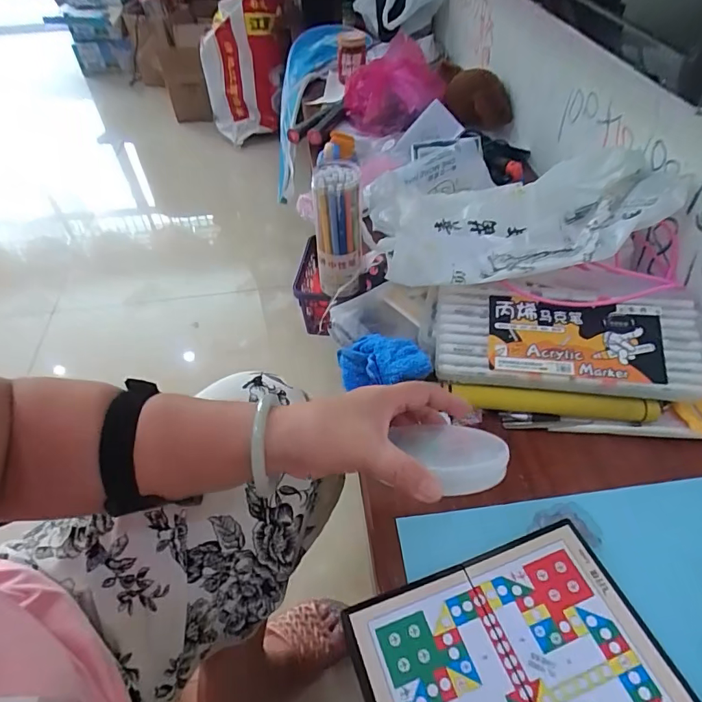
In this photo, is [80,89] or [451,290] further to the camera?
[80,89]

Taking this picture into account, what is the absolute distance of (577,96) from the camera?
690 millimetres

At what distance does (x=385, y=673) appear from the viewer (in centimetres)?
34.6

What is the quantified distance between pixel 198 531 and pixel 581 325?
0.43 m

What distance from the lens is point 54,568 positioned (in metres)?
0.38

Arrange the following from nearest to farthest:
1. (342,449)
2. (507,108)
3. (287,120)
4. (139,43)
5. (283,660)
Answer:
(342,449) → (283,660) → (507,108) → (287,120) → (139,43)

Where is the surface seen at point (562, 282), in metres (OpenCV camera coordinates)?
(0.249, -0.081, 0.548)

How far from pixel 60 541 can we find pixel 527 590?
391 millimetres

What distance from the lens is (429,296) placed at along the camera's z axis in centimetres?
58.5

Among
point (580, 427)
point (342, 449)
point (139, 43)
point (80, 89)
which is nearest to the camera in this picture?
point (342, 449)

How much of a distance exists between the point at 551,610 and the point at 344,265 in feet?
1.41

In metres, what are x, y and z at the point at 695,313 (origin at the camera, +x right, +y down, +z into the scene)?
(0.365, -0.040, 0.494)

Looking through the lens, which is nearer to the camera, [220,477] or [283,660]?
[220,477]

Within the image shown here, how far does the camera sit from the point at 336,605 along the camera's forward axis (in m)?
0.68

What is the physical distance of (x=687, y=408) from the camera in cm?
48.9

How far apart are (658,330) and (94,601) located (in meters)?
0.59

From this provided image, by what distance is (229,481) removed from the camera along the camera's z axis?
31.1cm

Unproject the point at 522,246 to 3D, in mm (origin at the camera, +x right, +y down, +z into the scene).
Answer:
(197, -120, 534)

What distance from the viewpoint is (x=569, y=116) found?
710 millimetres

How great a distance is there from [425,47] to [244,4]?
2.024 ft

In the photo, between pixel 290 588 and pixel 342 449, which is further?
pixel 290 588

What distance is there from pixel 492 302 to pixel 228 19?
1.38 metres

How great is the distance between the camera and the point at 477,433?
36.5 centimetres
